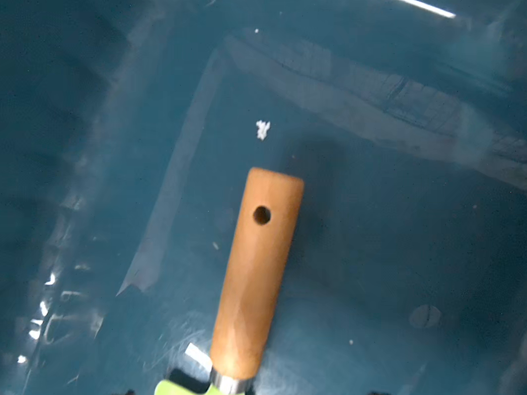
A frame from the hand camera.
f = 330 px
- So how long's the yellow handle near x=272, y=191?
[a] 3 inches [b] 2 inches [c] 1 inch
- [a] 3 inches
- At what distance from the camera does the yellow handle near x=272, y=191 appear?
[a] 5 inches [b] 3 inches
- [a] 5 inches
